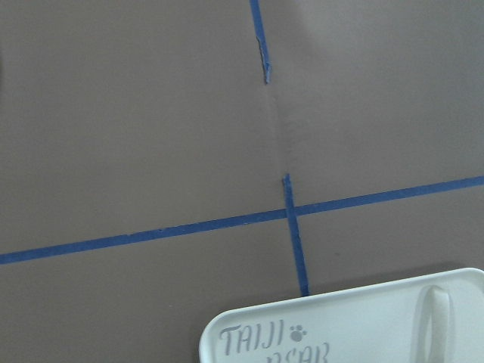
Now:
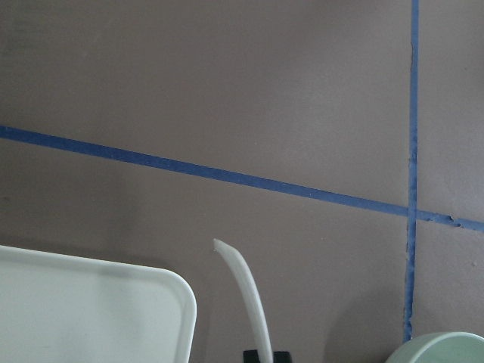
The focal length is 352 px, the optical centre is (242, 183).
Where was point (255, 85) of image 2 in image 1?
[459, 100]
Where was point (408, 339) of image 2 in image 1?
out of view
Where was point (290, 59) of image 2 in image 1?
[474, 67]
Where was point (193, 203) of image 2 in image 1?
[454, 211]
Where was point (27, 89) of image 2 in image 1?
[312, 171]
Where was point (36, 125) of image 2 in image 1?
[329, 194]
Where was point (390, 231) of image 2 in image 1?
out of view
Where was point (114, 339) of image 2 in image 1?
[447, 326]
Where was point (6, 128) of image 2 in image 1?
[312, 205]
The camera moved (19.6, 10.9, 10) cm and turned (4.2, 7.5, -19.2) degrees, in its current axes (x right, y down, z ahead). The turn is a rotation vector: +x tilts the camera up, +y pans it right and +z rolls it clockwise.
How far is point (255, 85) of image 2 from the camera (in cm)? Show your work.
Same point in image 1: (459, 100)
Lens distortion: small
Without the rotation = (459, 100) rotated by (-4.2, -7.5, 19.2) degrees = (409, 194)
Shift in x = 409 − 255 = 154 px
Pixels from centre = 409 − 242 = 167 px
Depth = (focal length × move right − pixels from centre × move ahead) ÷ shift = (352 × 19.6 − 167 × 10) ÷ 154 = (6899.2 − 1670) ÷ 154 = 5229.2 ÷ 154 = 34.0 cm
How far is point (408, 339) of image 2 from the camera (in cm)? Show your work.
Same point in image 1: out of view, so can't triangulate
Depth by eye ≈ 33.1 cm
